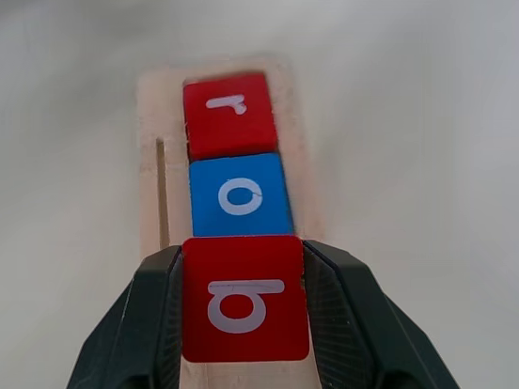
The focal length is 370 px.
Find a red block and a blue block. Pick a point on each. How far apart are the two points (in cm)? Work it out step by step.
Red block: pixel (244, 301), depth ≈ 9.4 cm
Blue block: pixel (239, 194), depth ≈ 11.9 cm
Gap across the image ≈ 2.9 cm
Depth gap = 11.9 − 9.4 = 2.5 cm
Total distance = √(gap across the image² + depth gap²) = √(2.9² + 2.5²) = 3.8 cm
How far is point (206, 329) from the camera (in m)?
0.093
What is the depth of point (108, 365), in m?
0.060
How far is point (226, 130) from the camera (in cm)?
12.9
